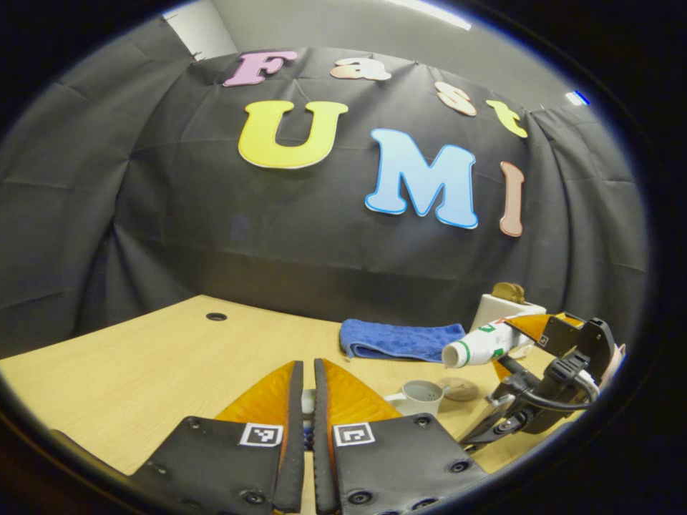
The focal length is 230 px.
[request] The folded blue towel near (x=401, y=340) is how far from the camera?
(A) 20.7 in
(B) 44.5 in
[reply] A
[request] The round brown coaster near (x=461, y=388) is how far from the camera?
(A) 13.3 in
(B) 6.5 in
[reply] A
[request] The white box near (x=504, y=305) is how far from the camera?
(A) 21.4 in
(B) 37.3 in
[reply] A
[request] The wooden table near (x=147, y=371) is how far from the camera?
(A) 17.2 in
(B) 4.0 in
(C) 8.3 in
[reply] C
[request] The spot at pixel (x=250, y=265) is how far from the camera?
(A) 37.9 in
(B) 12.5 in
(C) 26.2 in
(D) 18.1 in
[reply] C
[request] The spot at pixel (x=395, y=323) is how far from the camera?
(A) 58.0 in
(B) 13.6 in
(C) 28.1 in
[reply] C
